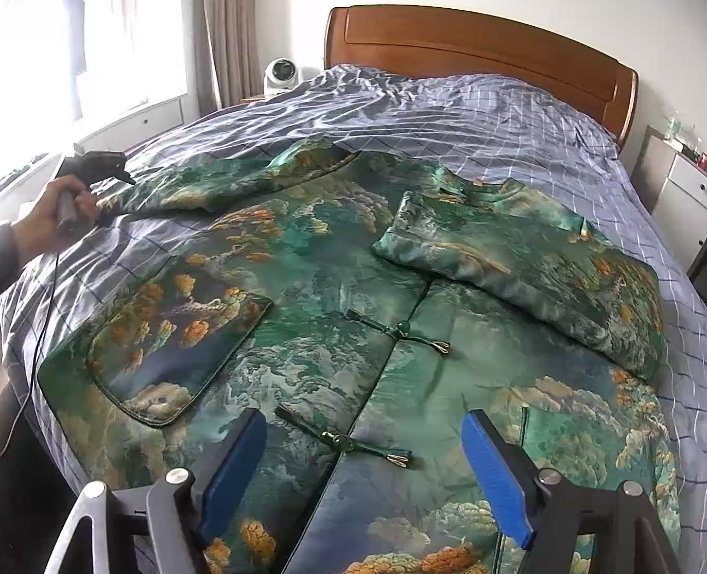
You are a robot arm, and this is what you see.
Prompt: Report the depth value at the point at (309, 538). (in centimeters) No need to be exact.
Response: It's about 13 centimeters away.

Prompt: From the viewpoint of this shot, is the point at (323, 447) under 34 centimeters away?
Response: yes

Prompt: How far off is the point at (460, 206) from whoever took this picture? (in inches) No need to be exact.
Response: Around 15 inches.

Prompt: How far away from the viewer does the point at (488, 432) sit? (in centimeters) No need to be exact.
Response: Looks like 9 centimeters.

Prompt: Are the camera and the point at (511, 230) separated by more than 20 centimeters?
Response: yes

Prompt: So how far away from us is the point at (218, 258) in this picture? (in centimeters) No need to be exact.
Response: I'd estimate 31 centimeters.

